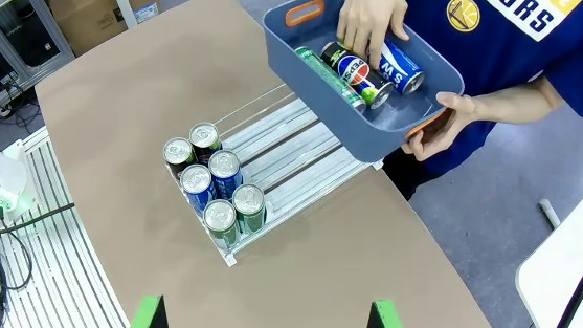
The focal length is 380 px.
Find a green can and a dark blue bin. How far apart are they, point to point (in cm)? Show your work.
Green can: at (248, 197), depth ~ 59.7 cm
Dark blue bin: at (307, 20), depth ~ 56.9 cm
Difference across the image ~ 30.7 cm
Depth difference = 59.7 - 56.9 = 2.8 cm
Straight-line distance = sqrt(difference across the image**2 + depth difference**2) = sqrt(30.7**2 + 2.8**2) = 30.8 cm
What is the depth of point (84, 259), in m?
0.840
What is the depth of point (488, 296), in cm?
153.9
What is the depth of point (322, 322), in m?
0.663
